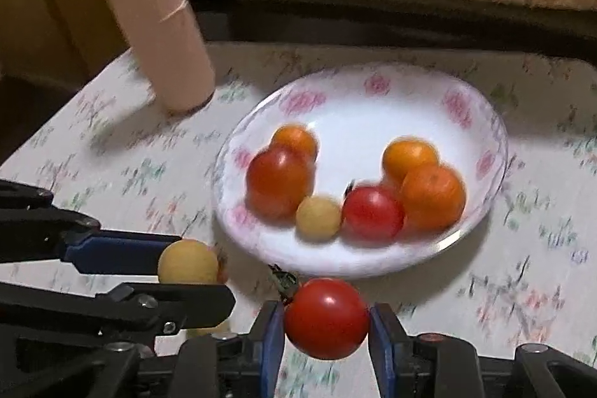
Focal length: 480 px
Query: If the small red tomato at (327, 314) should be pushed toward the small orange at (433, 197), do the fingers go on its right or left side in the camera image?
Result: left
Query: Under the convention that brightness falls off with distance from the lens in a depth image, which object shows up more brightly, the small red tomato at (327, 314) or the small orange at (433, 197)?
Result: the small red tomato
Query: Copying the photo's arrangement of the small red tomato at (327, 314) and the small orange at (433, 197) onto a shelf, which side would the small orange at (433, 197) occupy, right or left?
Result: right
